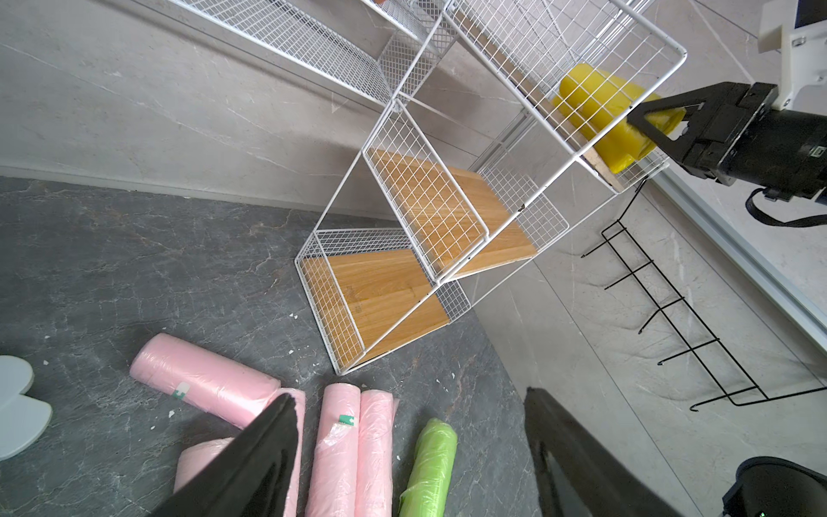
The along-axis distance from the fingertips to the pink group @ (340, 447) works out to 0.139 m.
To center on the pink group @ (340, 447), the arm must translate left.
